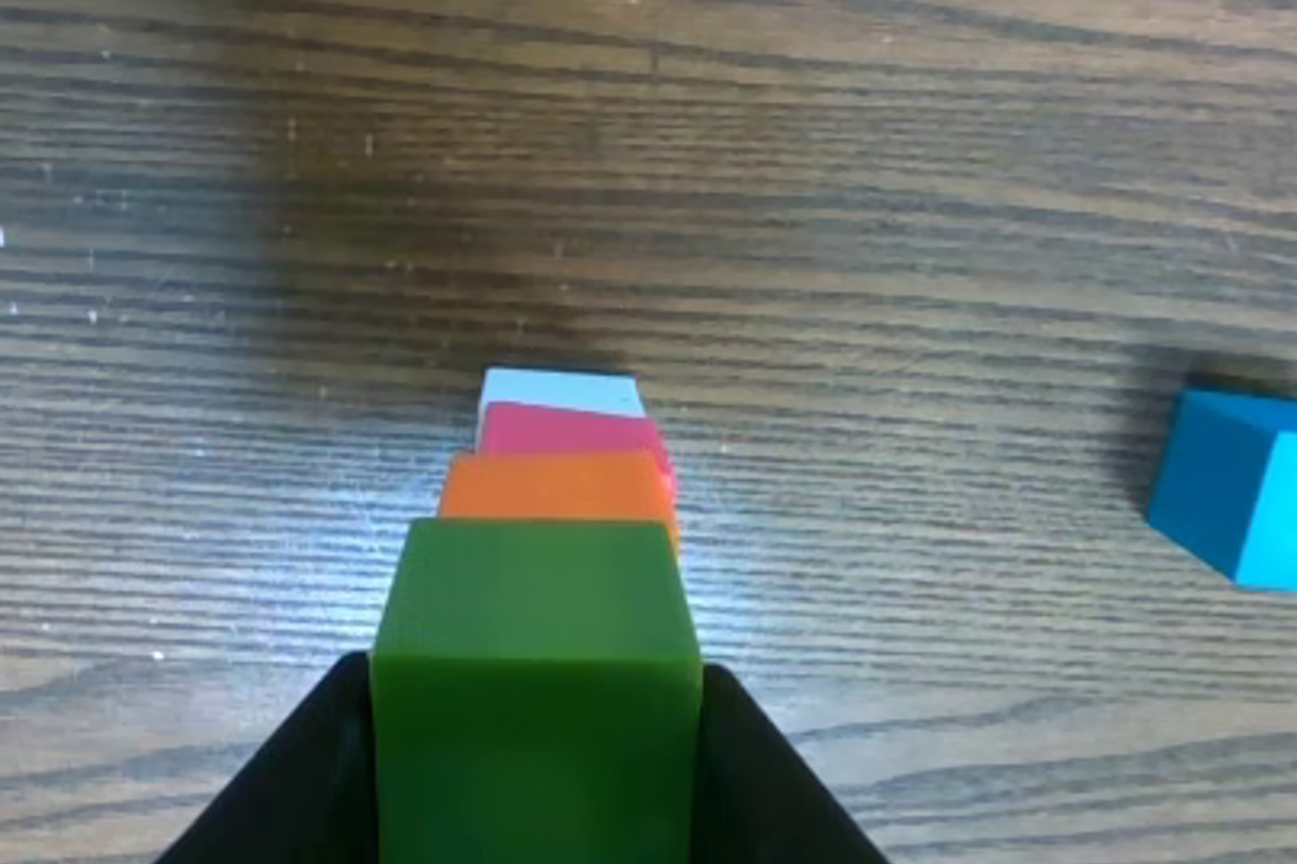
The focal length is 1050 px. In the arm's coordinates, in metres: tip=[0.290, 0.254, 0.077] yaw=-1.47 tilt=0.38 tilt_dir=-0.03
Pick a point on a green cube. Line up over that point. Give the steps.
Green cube: pixel (537, 669)
Going straight down, the gripper lands at: (538, 707)
Gap right in the image ≈ 0.000 m
Gap up in the image ≈ 0.010 m
Image right, in the arm's axes = (cos(yaw), sin(yaw)) = (cos(-1.47), sin(-1.47)) = (0.101, -0.995)
Image up, in the arm's axes = (-sin(yaw), cos(yaw)) = (0.995, 0.101)
Move = gap right * image right + gap up * image up = 0.000 * (0.101, -0.995) + 0.010 * (0.995, 0.101) = (0.010, 0.001) m
New position = tip + move = (0.290, 0.254) + (0.010, 0.001) = (0.300, 0.255) m
Length of the move = sqrt(0.010^2 + 0.001^2) = 0.010 m
Lined up already (within 0.02 m)? 0.010 < 0.02, so yes
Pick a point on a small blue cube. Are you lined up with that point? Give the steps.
Small blue cube: pixel (1292, 493)
Going straight down, the gripper lands at: (538, 707)
Gap right in the image ≈ 0.115 m
Gap up in the image ≈ -0.003 m
Image right, in the arm's axes = (cos(yaw), sin(yaw)) = (cos(-1.47), sin(-1.47)) = (0.101, -0.995)
Image up, in the arm's axes = (-sin(yaw), cos(yaw)) = (0.995, 0.101)
Move = gap right * image right + gap up * image up = 0.115 * (0.101, -0.995) + (-0.003) * (0.995, 0.101) = (0.009, -0.115) m
New position = tip + move = (0.290, 0.254) + (0.009, -0.115) = (0.299, 0.139) m
Length of the move = sqrt(0.009^2 + (-0.115)^2) = 0.115 m
Lined up (within 0.02 m)? 0.115 >= 0.02, so no
